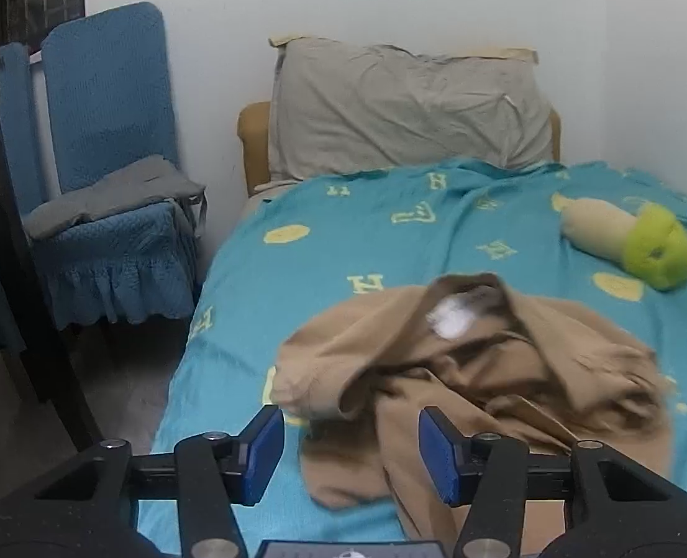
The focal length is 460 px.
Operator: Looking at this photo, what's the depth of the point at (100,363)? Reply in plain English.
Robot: Looks like 111.9 cm.
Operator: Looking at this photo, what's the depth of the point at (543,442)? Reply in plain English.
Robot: Looks like 22.8 cm.
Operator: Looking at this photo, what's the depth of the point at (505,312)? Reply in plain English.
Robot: Looks like 26.7 cm.
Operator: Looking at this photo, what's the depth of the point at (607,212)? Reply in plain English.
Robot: Looks like 55.6 cm.
